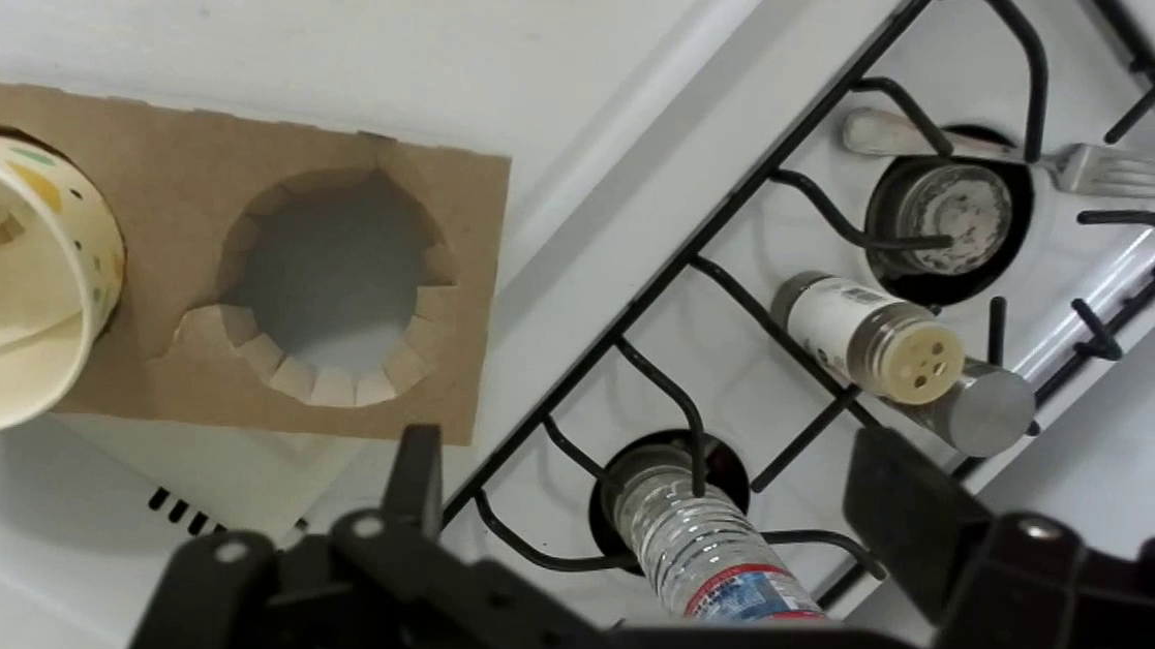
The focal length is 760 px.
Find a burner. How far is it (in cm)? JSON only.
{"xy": [964, 197], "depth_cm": 40.9}
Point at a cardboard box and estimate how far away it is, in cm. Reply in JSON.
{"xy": [191, 168], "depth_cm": 24.2}
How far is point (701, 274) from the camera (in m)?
0.422
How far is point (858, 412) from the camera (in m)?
0.412
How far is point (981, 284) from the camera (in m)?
0.429
